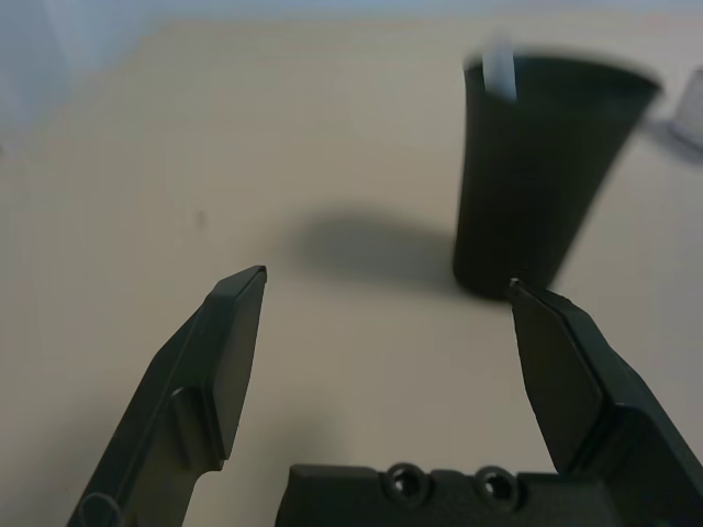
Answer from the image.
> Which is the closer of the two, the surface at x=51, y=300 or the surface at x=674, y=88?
The surface at x=51, y=300
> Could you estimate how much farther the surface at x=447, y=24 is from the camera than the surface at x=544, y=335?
69.3 centimeters
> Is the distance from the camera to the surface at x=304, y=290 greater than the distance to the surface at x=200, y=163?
No
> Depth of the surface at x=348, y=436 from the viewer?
19.4 centimeters
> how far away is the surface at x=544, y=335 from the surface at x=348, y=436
11.9 centimeters
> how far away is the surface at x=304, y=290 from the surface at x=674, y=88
50.9 centimeters
